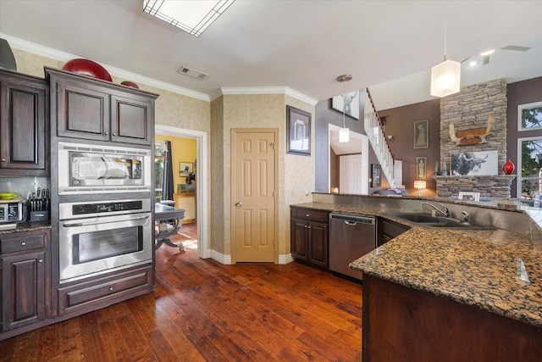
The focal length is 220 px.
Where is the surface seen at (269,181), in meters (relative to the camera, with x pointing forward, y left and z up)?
(3.43, 0.02, 0.00)

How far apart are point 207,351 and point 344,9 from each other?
9.47 ft

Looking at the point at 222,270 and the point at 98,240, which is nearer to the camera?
the point at 98,240

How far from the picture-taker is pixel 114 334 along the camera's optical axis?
73.4 inches

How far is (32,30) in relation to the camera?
82.7 inches

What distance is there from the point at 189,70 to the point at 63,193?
75.3 inches

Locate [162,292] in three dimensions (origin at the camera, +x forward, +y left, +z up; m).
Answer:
(2.56, 1.24, -1.27)

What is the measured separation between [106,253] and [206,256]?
1.60m

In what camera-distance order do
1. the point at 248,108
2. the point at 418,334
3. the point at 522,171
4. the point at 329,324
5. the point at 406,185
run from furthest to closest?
the point at 406,185
the point at 522,171
the point at 248,108
the point at 329,324
the point at 418,334

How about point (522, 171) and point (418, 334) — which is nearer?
point (418, 334)

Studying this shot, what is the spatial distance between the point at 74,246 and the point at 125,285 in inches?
24.7

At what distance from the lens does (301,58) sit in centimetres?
257

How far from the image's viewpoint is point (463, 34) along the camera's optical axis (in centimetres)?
214

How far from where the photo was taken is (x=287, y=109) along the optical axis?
3.45m

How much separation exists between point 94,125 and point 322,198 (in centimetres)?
320

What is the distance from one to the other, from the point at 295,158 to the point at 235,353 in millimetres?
2630

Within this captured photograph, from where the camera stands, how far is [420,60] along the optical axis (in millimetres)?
2605

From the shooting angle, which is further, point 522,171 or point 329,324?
point 522,171

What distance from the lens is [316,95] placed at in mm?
3701

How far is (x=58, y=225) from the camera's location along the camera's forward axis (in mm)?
2002

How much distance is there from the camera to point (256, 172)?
3.44 metres

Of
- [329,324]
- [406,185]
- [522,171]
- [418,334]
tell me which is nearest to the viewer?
[418,334]

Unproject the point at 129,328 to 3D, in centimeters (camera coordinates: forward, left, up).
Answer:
(194, 122, -127)
